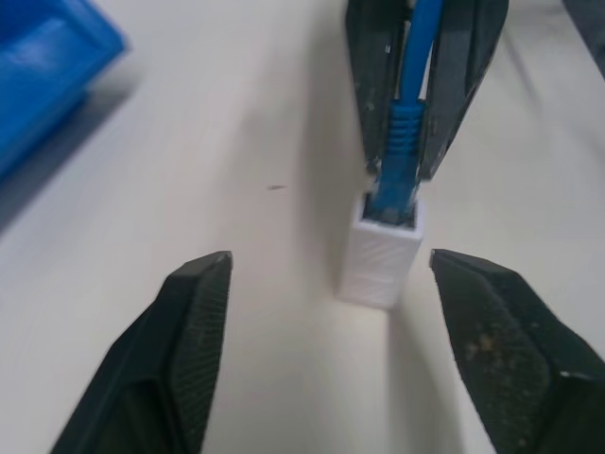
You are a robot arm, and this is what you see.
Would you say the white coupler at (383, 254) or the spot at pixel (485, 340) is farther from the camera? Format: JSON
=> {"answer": "white coupler at (383, 254)"}
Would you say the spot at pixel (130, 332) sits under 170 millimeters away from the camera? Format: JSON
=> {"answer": true}
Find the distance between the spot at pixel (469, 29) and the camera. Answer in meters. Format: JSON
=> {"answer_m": 0.092}
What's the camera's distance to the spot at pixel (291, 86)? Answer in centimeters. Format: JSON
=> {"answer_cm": 21.1}
